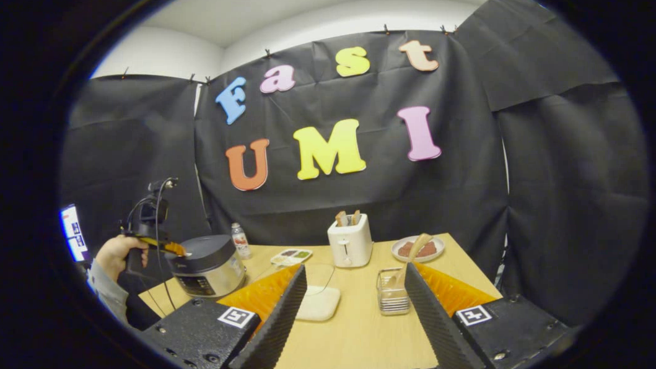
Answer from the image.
When you look at this photo, can you tell me which of the two, the rice cooker or pixel (x=262, y=182), is positioned farther away from the camera that took it? (Use NOT_FOUND if it's out of view.)
pixel (x=262, y=182)
Pixel (x=310, y=62) or pixel (x=507, y=260): which one is nearer the camera?
pixel (x=507, y=260)
In this picture, how far from the camera is pixel (x=508, y=123) in cm?
64.0 cm
